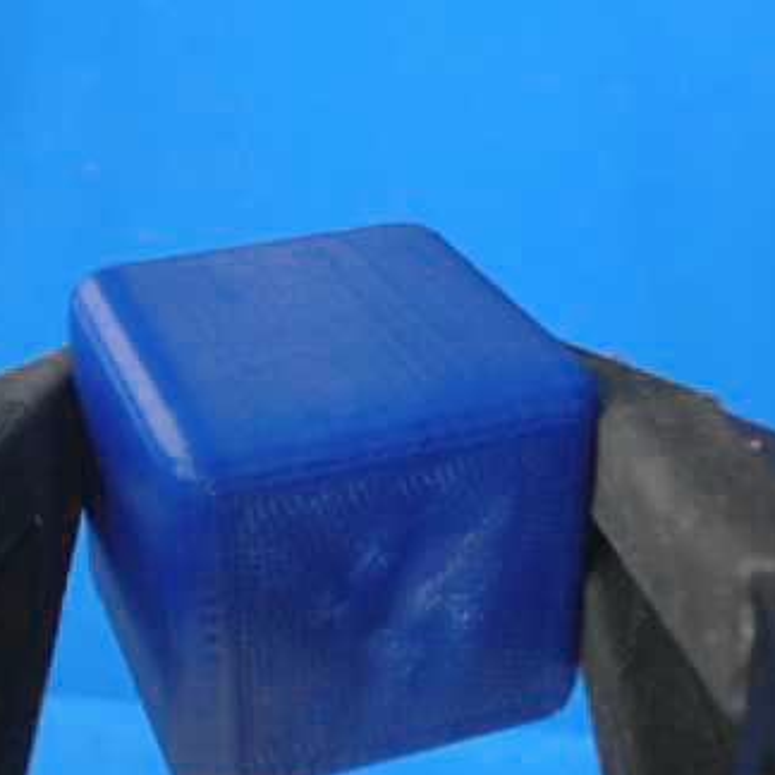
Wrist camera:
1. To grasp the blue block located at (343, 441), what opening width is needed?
4.6 cm
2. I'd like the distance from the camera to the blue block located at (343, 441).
12.4 cm
